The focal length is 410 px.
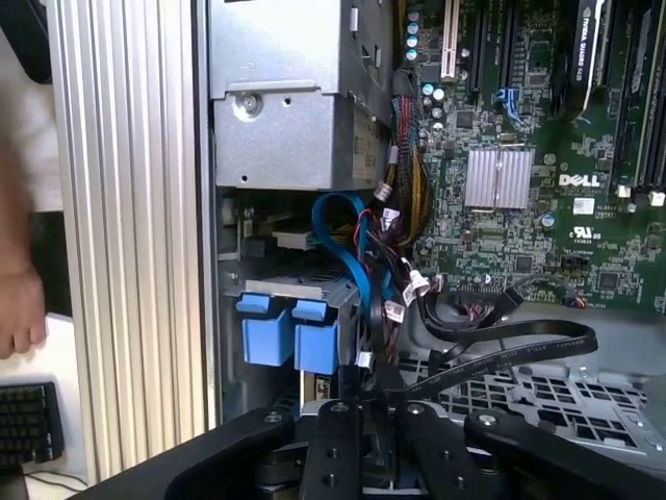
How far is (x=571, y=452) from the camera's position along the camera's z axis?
87 mm

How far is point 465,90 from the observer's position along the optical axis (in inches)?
11.81

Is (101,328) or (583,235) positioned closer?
(583,235)

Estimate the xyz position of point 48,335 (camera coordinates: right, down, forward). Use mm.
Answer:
(-449, 128, 639)

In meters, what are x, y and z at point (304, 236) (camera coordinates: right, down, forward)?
(-0.019, -0.011, 0.269)

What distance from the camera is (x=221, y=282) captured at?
0.230m

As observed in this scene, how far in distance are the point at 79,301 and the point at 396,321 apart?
378mm

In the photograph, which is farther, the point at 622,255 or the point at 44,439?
the point at 44,439

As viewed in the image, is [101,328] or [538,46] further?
[101,328]

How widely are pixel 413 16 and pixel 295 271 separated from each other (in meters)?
0.203

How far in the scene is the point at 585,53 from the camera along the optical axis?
0.711 feet

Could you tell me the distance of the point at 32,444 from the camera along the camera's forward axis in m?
0.640

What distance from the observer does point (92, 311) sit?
0.467 metres

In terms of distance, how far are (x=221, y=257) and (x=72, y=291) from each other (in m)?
0.339

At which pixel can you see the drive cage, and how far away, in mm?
(297,286), 218 mm

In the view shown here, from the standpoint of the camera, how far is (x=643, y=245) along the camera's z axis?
0.941 ft

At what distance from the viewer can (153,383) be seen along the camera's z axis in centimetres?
45.6

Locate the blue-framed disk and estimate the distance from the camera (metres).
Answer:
(269, 333), 0.226 metres

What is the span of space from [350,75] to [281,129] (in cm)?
4.3
